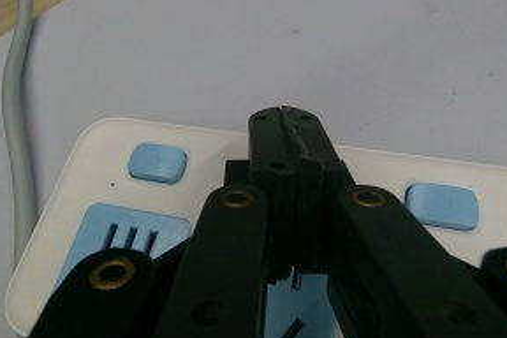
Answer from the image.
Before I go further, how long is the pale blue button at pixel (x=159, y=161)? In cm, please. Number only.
1.8
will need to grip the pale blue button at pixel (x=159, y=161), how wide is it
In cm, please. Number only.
1.1
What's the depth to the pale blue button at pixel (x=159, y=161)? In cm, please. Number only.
12.0
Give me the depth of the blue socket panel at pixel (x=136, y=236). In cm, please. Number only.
11.0
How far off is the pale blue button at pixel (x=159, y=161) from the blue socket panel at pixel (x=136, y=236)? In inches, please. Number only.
0.9
